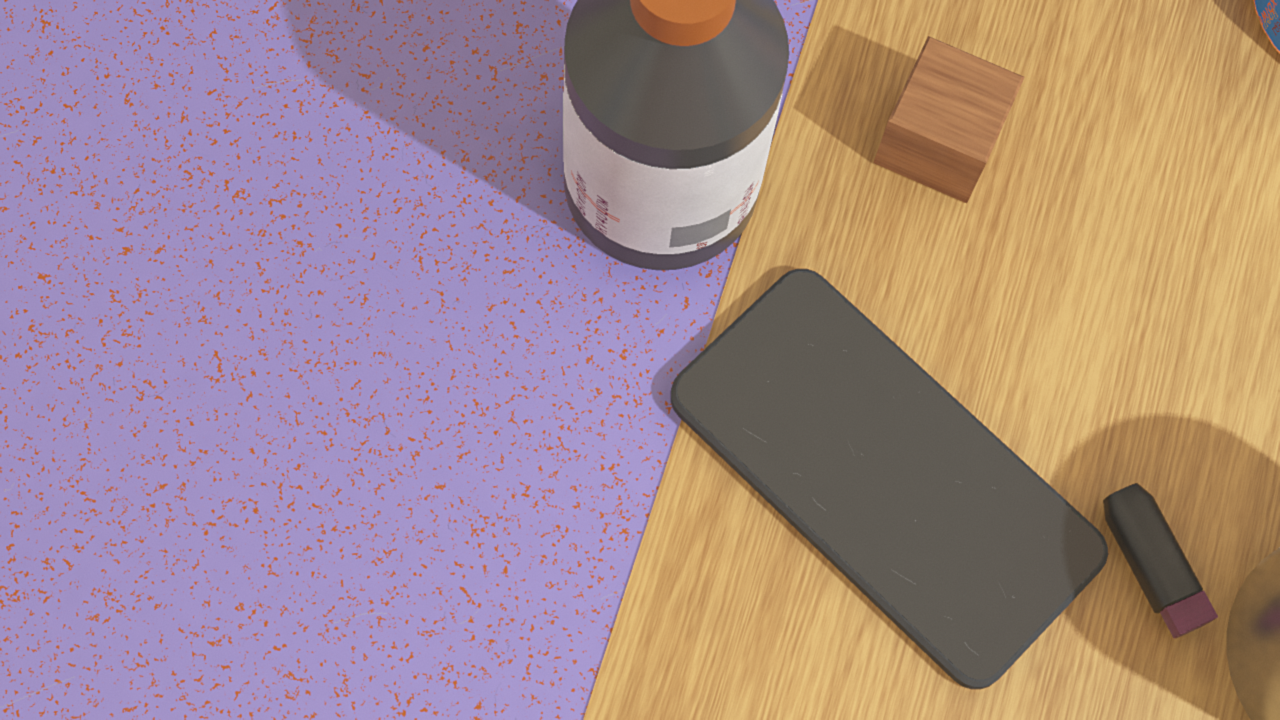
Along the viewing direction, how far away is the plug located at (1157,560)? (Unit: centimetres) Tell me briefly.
The distance between the lens and the plug located at (1157,560) is 63.2 centimetres.
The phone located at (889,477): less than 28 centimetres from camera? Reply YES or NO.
NO.
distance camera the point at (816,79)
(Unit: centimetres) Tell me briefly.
The depth of the point at (816,79) is 70.0 centimetres.
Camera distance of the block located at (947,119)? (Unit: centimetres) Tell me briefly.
The block located at (947,119) lies at roughly 65.8 centimetres from the camera.
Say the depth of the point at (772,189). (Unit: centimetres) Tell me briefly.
The camera sees the point at (772,189) at a depth of 68.6 centimetres.
